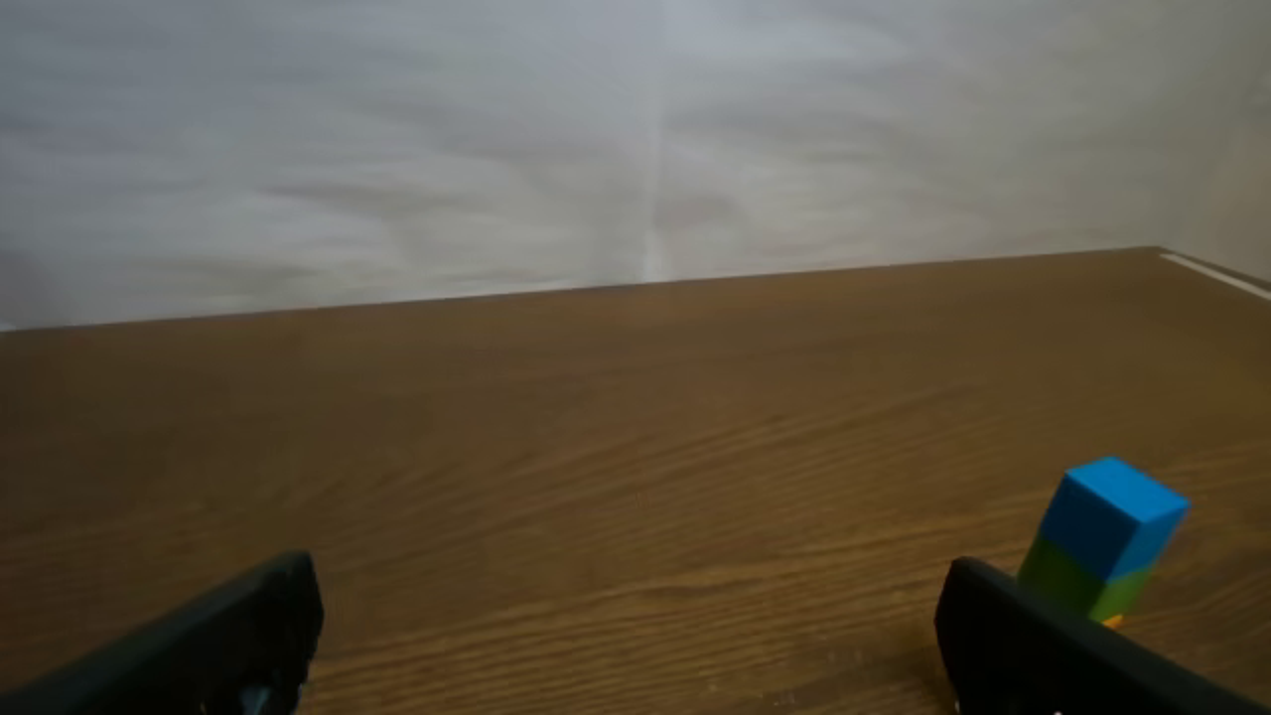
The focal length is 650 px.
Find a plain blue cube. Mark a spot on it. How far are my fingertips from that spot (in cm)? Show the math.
Where the fingertips would meet: pixel (622, 597), depth: about 9.6 cm
Plain blue cube: pixel (1115, 515), depth: about 21.6 cm
Ahead = object depth - fingertip depth = 21.6 - 9.6 = 12.0 cm
Right of the fingertips: about 16.7 cm
Down from the fingertips: about 1.7 cm
Distance = sqrt(ahead^2 + right^2 + down^2) = sqrt(12.0^2 + 16.7^2 + 1.7^2) = 20.6 cm
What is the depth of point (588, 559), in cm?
34.6
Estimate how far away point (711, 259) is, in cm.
70.6
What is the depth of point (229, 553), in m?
0.336
